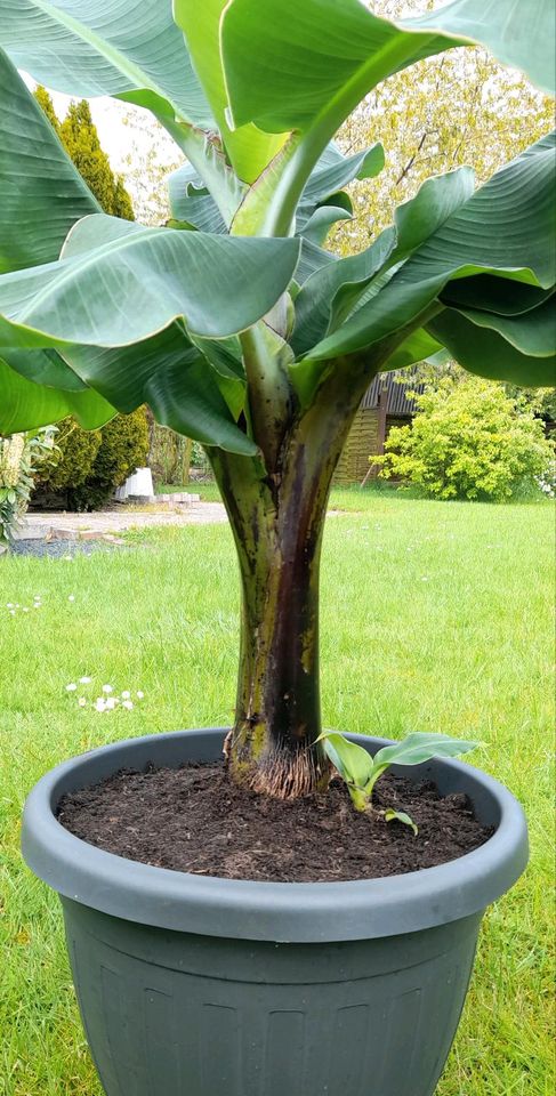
Prompt: Which has more distance from the camera: the banana plant near (381, 760) or the pot rim?
[A] the pot rim [B] the banana plant
Response: B

Prompt: depth from camera for the tree trunk near (284, 589)
[A] 15.1 feet [B] 4.4 feet [C] 8.1 feet [D] 28.0 feet
Response: B

Prompt: what's the real distance the banana plant near (381, 760) to the pot rim near (255, 895)
[A] 0.3 feet [B] 0.6 feet [C] 1.0 feet
Response: C

Prompt: Would a 0.3 feet slot accommodate the tree trunk near (284, 589) widthwise?
[A] Yes [B] No
Response: A

Prompt: From the camera, how far is the large banana leaf near (377, 259)?
[A] 6.7 feet [B] 2.3 feet [C] 1.4 feet [D] 4.0 feet
Response: D

Prompt: What is the length of the tree trunk near (284, 589) at its widest or tallest, whichever is longer?
[A] 1.6 feet [B] 0.2 feet [C] 0.7 feet [D] 0.3 feet
Response: A

Prompt: how far is the tree trunk near (284, 589) from the large banana leaf near (377, 259) in real life
[A] 0.4 feet [B] 0.7 feet [C] 2.1 feet [D] 1.2 feet
Response: D

